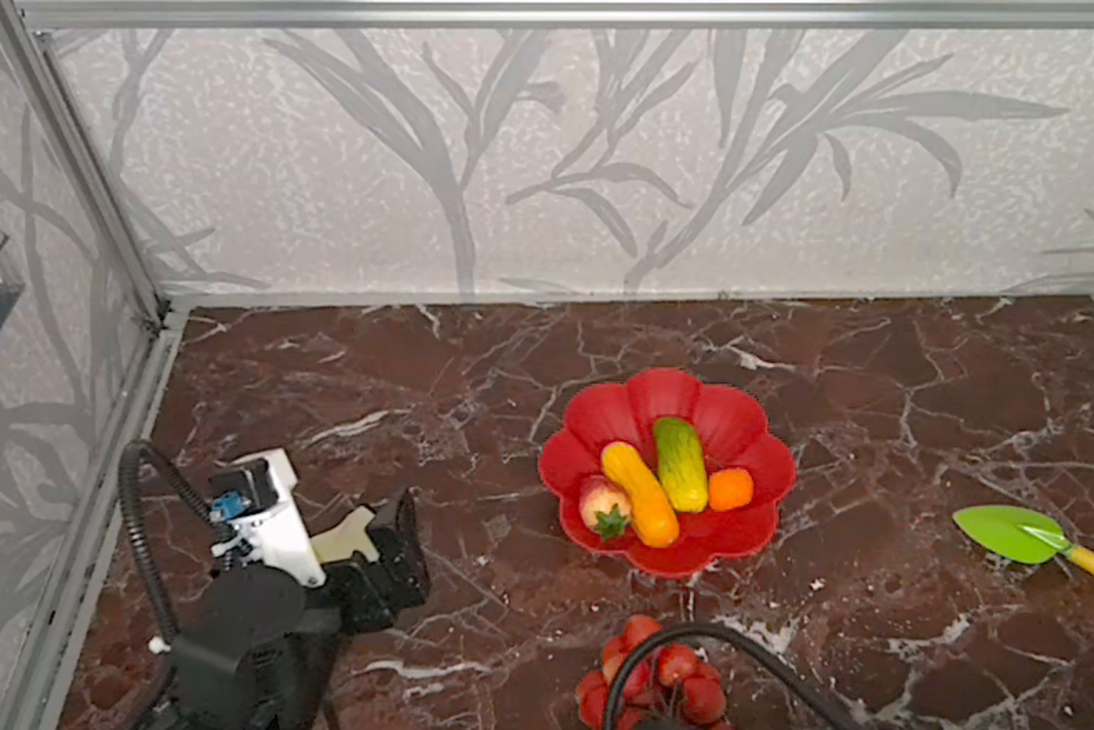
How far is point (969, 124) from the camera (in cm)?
110.1
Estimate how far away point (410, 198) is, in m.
1.164
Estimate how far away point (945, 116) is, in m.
1.095
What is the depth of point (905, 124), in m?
1.096
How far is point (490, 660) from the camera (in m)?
0.949
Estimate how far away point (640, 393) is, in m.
1.099
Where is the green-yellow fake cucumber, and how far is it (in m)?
(679, 450), 1.044 m
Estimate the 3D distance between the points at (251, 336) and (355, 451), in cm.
22.7
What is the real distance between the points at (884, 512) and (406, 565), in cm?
56.7
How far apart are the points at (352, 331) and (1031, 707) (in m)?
0.826
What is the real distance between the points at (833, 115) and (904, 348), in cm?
29.3
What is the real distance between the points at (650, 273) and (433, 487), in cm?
38.9
